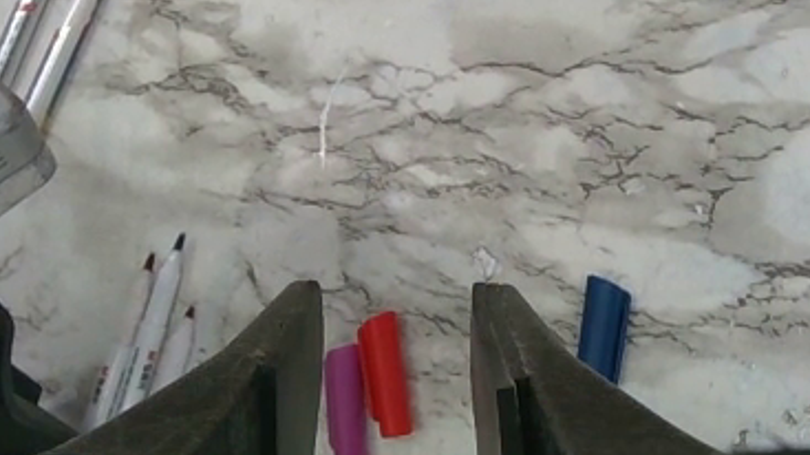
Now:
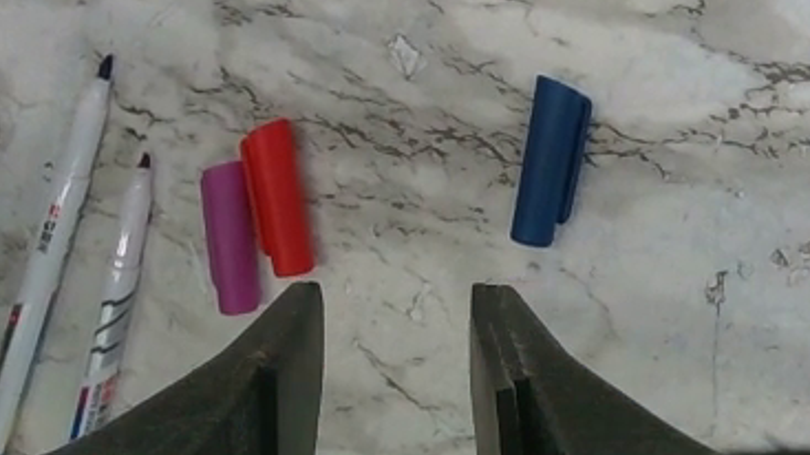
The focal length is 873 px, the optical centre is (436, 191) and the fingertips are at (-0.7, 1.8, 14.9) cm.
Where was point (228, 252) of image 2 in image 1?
[344, 419]
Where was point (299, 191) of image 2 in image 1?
[402, 369]
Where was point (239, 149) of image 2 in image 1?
[355, 335]
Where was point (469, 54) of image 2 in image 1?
[534, 260]
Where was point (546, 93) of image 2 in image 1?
[595, 289]
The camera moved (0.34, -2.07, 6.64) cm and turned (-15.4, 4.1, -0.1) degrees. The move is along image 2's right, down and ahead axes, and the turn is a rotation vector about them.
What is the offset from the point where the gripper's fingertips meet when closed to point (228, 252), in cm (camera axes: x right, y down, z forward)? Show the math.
Match in image 1: (344, 419)
Lens distortion: small
With the camera's turn undone = (344, 419) rotated by (15.4, -4.1, 0.1) degrees = (284, 180)
Shift in y = 180 - 252 = -72 px
Pixels from centre = 180 - 191 = -11 px
Depth = (focal length · move down - pixels from centre · move ahead) / shift = (873 · (-2.07) - (-11) · 6.64) / (-72) = (-1807.11 - (-73.04)) / (-72) = -1734.07 / (-72) = 24.1 cm
Right of the camera = (x - centre x) · depth / focal length = (228 - 436) · 24.1 / 873 = -5.7 cm
Down from the camera = (y - centre y) · depth / focal length = (252 - 191) · 24.1 / 873 = 1.7 cm
From the fingertips = (right, down, depth) - fingertips = (-5.7, 1.7, 24.1) - (-0.7, 1.8, 14.9) = (-5.0, -0.1, 9.2) cm
Between the fingers? no
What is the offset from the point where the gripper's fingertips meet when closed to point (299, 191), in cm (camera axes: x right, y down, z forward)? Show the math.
Match in image 1: (402, 369)
Lens distortion: small
With the camera's turn undone = (402, 369) rotated by (15.4, -4.1, 0.1) degrees = (340, 132)
Shift in y = 132 - 191 = -59 px
Pixels from centre = 132 - 191 = -59 px
Depth = (focal length · move down - pixels from centre · move ahead) / shift = (873 · (-2.07) - (-59) · 6.64) / (-59) = (-1807.11 - (-391.76)) / (-59) = -1415.35 / (-59) = 24.0 cm
Right of the camera = (x - centre x) · depth / focal length = (299 - 436) · 24.0 / 873 = -3.8 cm
Down from the camera = (y - centre y) · depth / focal length = (191 - 191) · 24.0 / 873 = 0.0 cm
From the fingertips = (right, down, depth) - fingertips = (-3.8, 0.0, 24.0) - (-0.7, 1.8, 14.9) = (-3.1, -1.8, 9.1) cm
Between the fingers? no
